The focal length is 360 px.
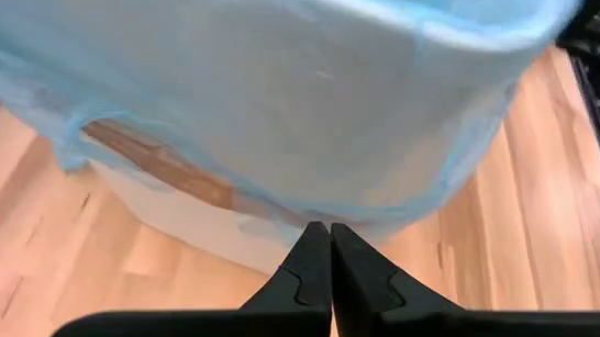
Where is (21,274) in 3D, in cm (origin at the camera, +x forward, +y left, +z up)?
(29.2, 23.2, -8.9)

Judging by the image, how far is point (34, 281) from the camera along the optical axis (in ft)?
0.95

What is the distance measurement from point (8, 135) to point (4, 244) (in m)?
0.11

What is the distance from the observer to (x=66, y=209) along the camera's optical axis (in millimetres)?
324

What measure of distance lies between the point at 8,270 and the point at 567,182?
60.4 centimetres

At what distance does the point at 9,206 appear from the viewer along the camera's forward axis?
317 millimetres

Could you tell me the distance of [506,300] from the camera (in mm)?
352

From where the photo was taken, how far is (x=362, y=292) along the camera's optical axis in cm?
6.7

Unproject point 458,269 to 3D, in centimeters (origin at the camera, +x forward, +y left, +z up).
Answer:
(36.0, -16.3, -10.4)

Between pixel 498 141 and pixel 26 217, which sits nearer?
pixel 26 217

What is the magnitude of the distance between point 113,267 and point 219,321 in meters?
0.32

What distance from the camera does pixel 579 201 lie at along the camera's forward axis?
431 millimetres

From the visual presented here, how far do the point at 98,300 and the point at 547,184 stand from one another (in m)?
0.50

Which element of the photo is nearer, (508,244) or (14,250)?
(14,250)

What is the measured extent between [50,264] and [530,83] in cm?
63.3

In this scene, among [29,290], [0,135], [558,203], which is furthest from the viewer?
[558,203]

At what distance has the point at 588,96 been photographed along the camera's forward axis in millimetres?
535

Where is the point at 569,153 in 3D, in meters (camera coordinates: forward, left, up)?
(0.468, -0.359, 0.020)

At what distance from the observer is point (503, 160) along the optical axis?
44.3 cm

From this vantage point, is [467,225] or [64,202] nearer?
[64,202]

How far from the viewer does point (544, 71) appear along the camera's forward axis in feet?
1.79

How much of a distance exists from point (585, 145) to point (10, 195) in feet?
2.21

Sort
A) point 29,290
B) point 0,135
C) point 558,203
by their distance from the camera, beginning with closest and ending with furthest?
point 29,290 → point 0,135 → point 558,203
